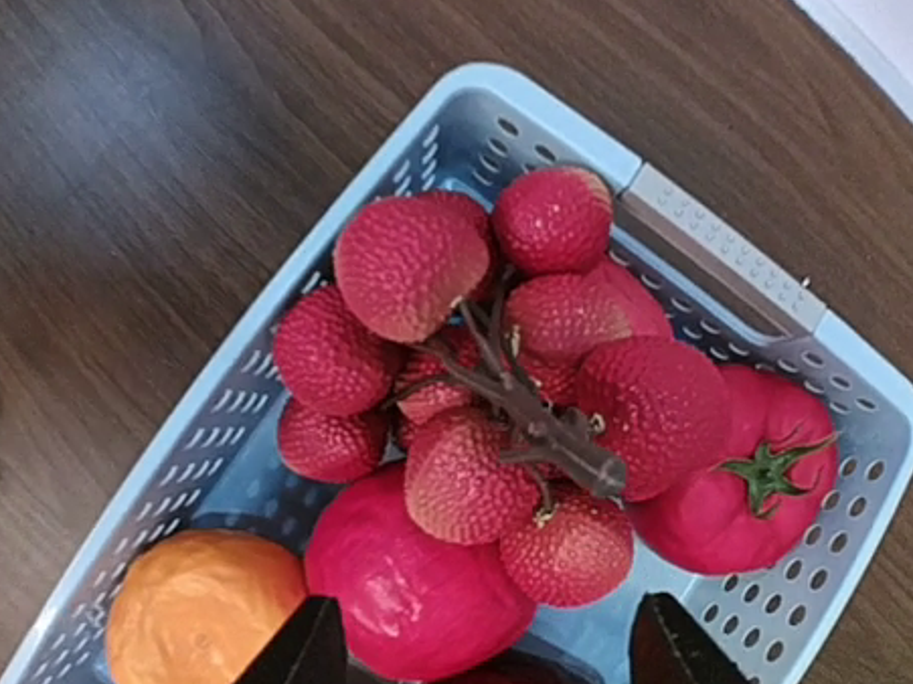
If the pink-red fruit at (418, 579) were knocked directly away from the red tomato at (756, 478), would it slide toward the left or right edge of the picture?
left
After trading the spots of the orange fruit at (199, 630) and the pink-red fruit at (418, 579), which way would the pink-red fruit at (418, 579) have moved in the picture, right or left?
left
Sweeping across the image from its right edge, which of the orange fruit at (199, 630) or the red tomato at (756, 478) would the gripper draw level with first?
the red tomato
